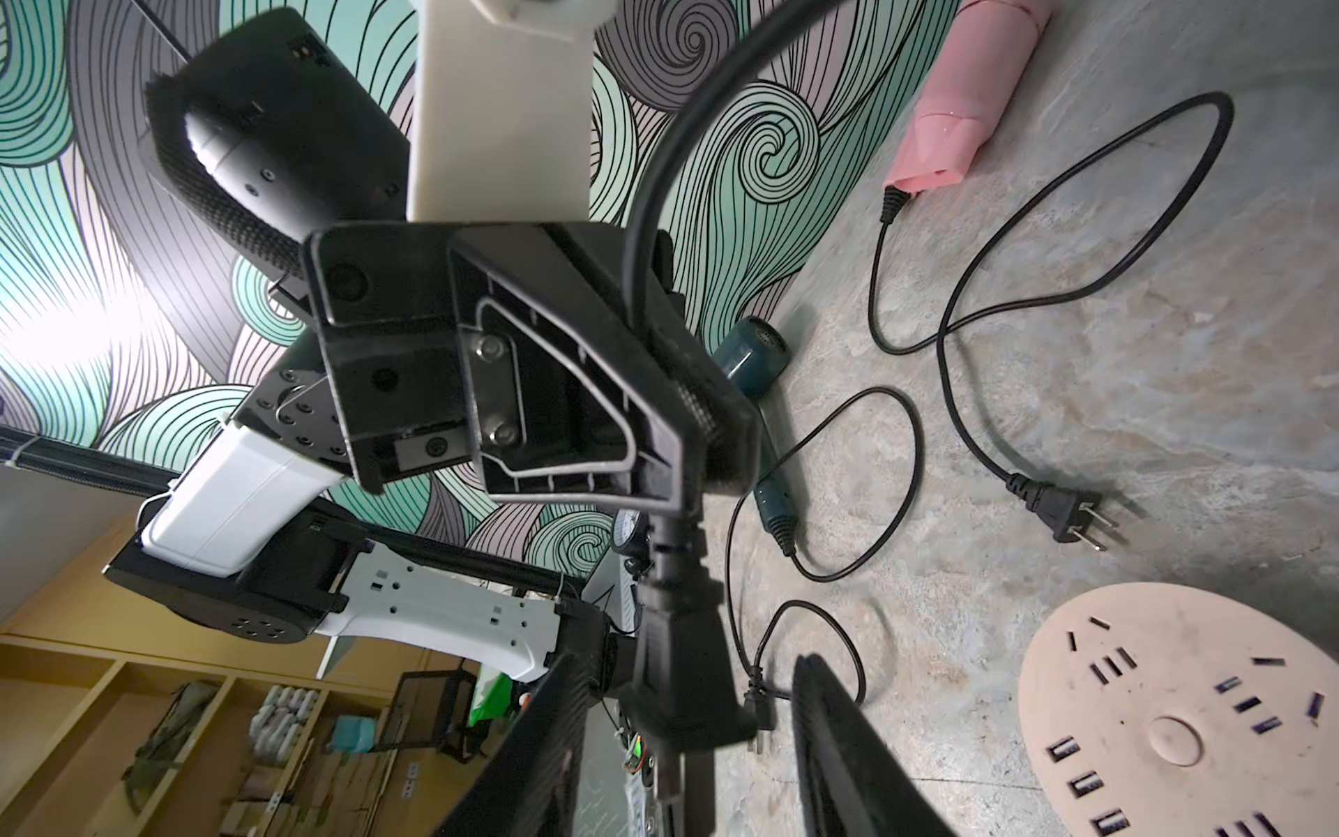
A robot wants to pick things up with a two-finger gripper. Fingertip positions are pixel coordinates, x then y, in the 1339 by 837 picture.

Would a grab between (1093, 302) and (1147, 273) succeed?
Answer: No

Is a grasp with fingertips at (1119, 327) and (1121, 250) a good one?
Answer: Yes

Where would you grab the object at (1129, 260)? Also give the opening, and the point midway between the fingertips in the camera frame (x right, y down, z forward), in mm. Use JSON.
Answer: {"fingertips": [[1105, 261], [1143, 314]], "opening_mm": 43, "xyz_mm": [247, -66, 262]}

